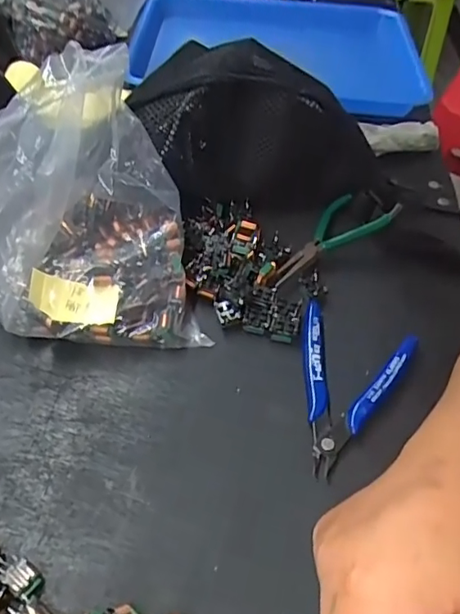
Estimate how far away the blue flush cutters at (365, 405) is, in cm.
34.6
